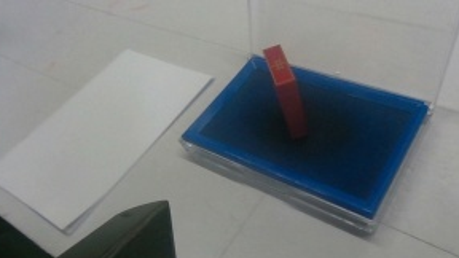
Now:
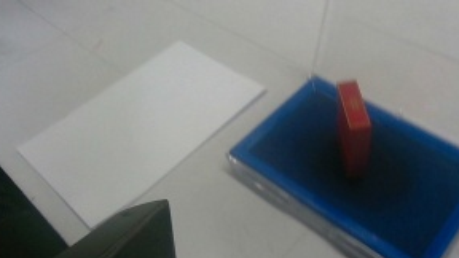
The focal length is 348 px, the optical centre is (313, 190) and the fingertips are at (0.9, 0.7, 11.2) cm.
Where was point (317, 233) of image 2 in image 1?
[273, 194]
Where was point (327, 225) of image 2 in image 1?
[280, 185]
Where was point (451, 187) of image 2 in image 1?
[390, 129]
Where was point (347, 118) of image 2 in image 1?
[274, 78]
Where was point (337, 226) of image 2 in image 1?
[289, 185]
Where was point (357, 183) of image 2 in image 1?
[303, 142]
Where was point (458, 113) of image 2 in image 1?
[390, 64]
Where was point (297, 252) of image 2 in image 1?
[256, 215]
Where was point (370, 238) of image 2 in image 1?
[320, 189]
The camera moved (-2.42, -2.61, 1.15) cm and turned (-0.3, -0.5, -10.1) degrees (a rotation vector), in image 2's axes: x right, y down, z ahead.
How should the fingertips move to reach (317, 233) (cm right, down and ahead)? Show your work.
Match in image 1: (273, 194)
Lens distortion: small
With the camera's turn undone = (273, 194) rotated by (0.3, 0.5, 10.1) degrees = (276, 185)
Shift in y = 185 − 233 = -48 px
Pixels from centre = 185 − 190 = -5 px
Depth = (focal length × move down − pixels from centre × move ahead) ÷ shift = (348 × (-2.61) − (-5) × 1.15) ÷ (-48) = (-908.28 − (-5.75)) ÷ (-48) = -902.53 ÷ (-48) = 18.8 cm
Right of the camera = (x − centre x) × depth ÷ focal length = (317 − 313) × 18.8 ÷ 348 = 0.2 cm
Down from the camera = (y − centre y) × depth ÷ focal length = (233 − 190) × 18.8 ÷ 348 = 2.3 cm
Offset = (right, down, depth) − fingertips = (0.2, 2.3, 18.8) − (0.9, 0.7, 11.2) = (-0.7, 1.6, 7.6) cm
Between the fingers? no
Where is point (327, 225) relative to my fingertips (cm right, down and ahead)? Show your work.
Match in image 1: (280, 185)
Lens distortion: small
With the camera's turn undone = (280, 185) rotated by (0.3, 0.5, 10.1) degrees = (285, 178)
Shift in y = 178 − 225 = -47 px
Pixels from centre = 178 − 190 = -12 px
Depth = (focal length × move down − pixels from centre × move ahead) ÷ shift = (348 × (-2.61) − (-12) × 1.15) ÷ (-47) = (-908.28 − (-13.8)) ÷ (-47) = -894.48 ÷ (-47) = 19.0 cm
Right of the camera = (x − centre x) × depth ÷ focal length = (327 − 313) × 19.0 ÷ 348 = 0.8 cm
Down from the camera = (y − centre y) × depth ÷ focal length = (225 − 190) × 19.0 ÷ 348 = 1.9 cm
Offset = (right, down, depth) − fingertips = (0.8, 1.9, 19.0) − (0.9, 0.7, 11.2) = (-0.1, 1.2, 7.8) cm
Between the fingers? no
